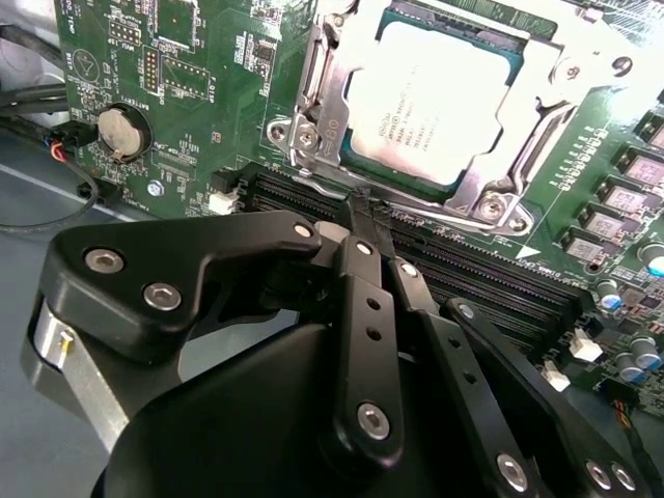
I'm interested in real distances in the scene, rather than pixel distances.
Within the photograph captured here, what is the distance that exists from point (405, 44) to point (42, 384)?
12.2 centimetres

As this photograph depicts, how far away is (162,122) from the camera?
0.17 m

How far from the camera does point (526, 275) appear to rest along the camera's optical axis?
0.15m

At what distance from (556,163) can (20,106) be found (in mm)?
232

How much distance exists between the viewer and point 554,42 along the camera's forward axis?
114 mm

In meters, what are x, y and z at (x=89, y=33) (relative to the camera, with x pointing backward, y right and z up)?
(-0.156, -0.092, 0.082)

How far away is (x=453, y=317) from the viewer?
0.12 meters

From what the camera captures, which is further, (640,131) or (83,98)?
(83,98)

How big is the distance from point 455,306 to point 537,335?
0.07 m

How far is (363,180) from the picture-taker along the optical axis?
0.498 feet

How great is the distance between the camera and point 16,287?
0.498ft

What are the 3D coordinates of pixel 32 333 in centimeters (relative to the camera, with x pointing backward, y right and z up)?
(-7.5, -5.5, -1.6)

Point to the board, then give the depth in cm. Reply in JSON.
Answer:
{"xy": [187, 74], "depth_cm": 15.3}

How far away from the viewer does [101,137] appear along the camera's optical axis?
0.17m

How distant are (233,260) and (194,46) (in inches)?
3.83

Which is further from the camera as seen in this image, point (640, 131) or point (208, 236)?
point (640, 131)

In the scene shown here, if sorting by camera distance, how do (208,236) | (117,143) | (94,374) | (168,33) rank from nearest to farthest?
(94,374)
(208,236)
(168,33)
(117,143)

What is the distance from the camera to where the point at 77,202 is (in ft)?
0.64

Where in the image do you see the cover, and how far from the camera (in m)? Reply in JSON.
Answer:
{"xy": [479, 190], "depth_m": 0.139}

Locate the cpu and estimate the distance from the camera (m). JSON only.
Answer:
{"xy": [431, 98], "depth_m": 0.126}
